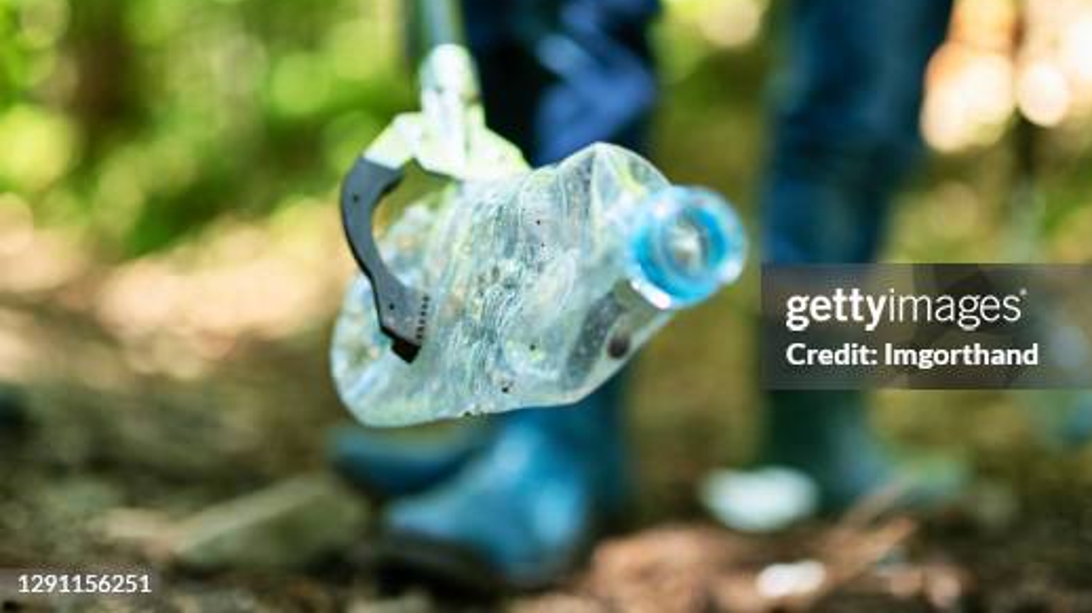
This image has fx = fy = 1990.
**Question:** Measure the width of the blue rubber boot @ (519, 502) from the image.
**Answer:** 0.11 m

**Question:** What distance is the blue rubber boot @ (519, 502) from the camera at?
**Answer:** 1.43 m

**Question:** How far into the scene is the black grabber tool @ (431, 125), counting from the camera?
**Answer:** 1.18 m

